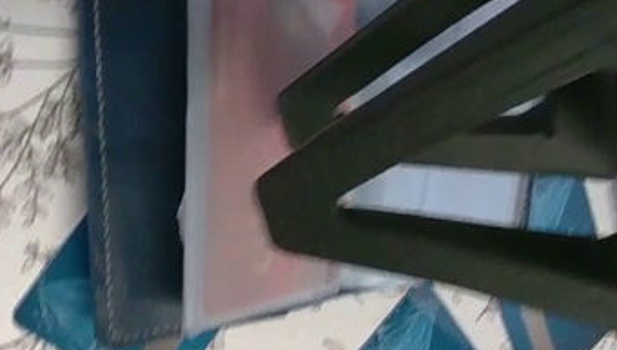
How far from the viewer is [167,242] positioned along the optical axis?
0.634 feet

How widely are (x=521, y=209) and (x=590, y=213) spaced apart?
0.041 meters

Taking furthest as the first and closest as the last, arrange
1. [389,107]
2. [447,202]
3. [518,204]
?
[518,204], [447,202], [389,107]

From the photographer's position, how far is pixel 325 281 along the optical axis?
224 millimetres

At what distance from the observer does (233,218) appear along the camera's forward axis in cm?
19.1

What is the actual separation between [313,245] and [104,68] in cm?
7.0

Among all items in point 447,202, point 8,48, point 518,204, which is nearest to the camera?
point 8,48

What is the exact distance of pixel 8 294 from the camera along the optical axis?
0.593ft

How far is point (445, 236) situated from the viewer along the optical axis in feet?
0.474

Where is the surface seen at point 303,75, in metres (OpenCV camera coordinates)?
(-0.002, -0.023, 0.186)

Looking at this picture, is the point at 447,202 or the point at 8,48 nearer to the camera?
the point at 8,48

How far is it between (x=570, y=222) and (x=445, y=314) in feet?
0.209

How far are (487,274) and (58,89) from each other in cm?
10.5

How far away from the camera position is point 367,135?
0.135 metres

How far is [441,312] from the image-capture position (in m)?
0.272

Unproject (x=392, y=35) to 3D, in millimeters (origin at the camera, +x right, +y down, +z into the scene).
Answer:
(17, -30, 179)

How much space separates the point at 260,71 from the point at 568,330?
18.3 centimetres

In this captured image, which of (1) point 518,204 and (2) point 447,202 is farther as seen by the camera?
(1) point 518,204

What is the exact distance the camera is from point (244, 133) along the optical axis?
0.628 feet

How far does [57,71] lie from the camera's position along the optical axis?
0.180 meters

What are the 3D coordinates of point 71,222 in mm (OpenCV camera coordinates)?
(-59, 11, 188)

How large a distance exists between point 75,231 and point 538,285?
0.108 meters

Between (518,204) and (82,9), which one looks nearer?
(82,9)
